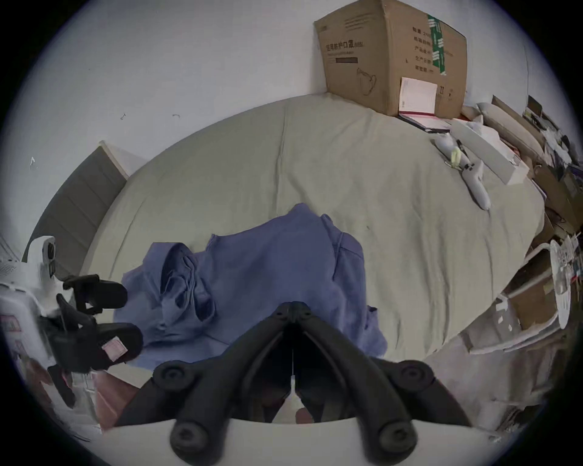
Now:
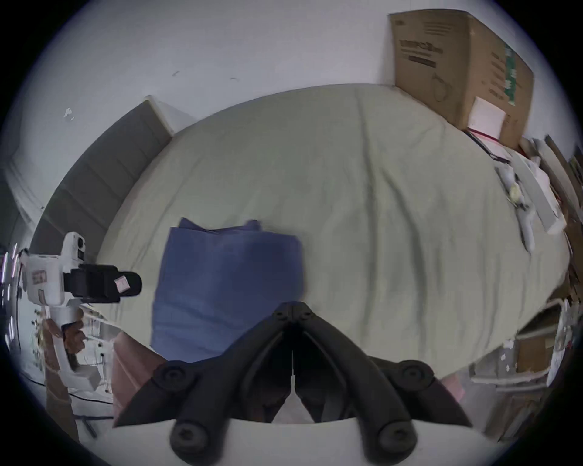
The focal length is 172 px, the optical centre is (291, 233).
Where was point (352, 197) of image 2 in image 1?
[257, 210]
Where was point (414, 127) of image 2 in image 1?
[335, 126]
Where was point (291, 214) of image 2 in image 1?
[204, 238]
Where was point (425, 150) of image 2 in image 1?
[343, 144]
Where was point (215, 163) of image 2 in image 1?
[155, 202]
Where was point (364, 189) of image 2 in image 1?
[269, 198]
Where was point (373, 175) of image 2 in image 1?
[280, 183]
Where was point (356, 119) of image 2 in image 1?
[276, 133]
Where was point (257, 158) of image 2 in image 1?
[186, 191]
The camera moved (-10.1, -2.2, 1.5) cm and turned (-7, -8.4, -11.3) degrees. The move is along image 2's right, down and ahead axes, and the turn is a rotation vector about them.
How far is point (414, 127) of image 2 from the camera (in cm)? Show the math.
Same point in image 1: (335, 126)
Lens distortion: too large to triangulate
Depth by eye: about 34.8 cm
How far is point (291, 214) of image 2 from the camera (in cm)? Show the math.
Same point in image 1: (204, 238)
Lens distortion: too large to triangulate
Depth by eye: about 27.1 cm
